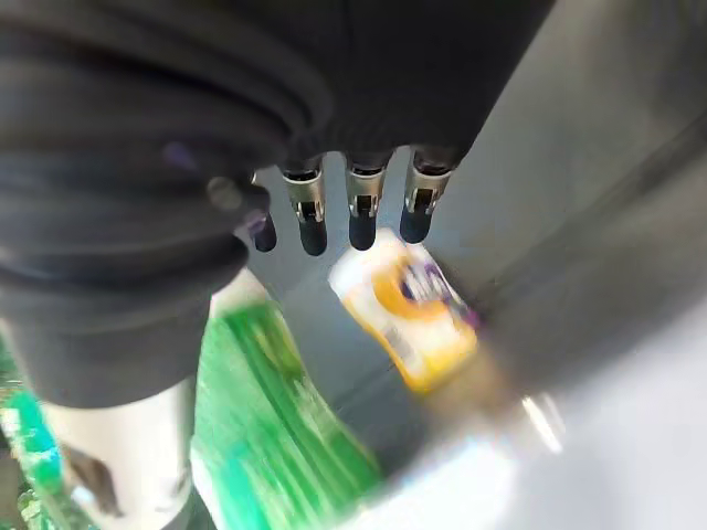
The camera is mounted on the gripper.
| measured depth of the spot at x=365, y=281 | 23.0cm |
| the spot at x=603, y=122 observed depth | 27.3cm |
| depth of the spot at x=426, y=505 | 9.4cm |
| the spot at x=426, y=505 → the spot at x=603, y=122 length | 32.0cm |
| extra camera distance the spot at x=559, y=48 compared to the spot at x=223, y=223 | 21.0cm |
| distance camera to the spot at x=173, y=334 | 8.0cm |
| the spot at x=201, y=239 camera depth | 7.1cm |
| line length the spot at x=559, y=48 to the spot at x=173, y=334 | 36.1cm |
